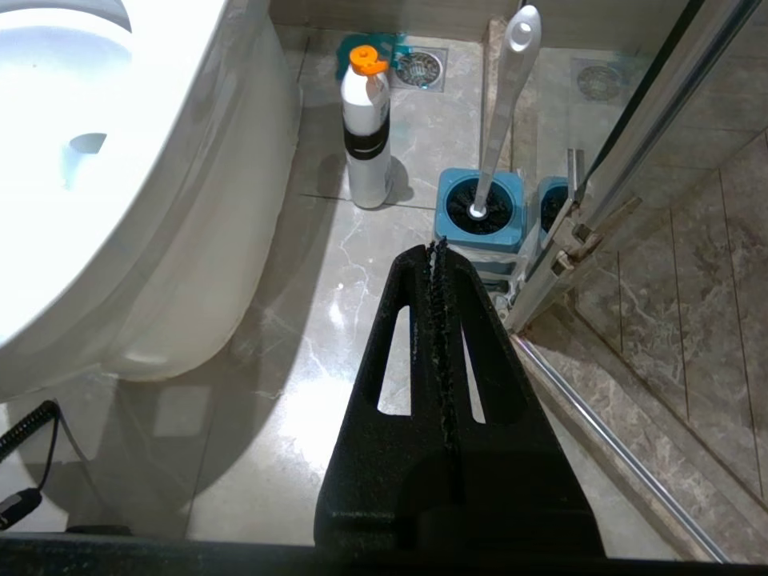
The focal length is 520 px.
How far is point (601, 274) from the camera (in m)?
0.721
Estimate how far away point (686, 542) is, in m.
0.577
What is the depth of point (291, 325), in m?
0.733
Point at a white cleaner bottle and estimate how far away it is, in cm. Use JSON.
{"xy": [364, 85], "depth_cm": 60.2}
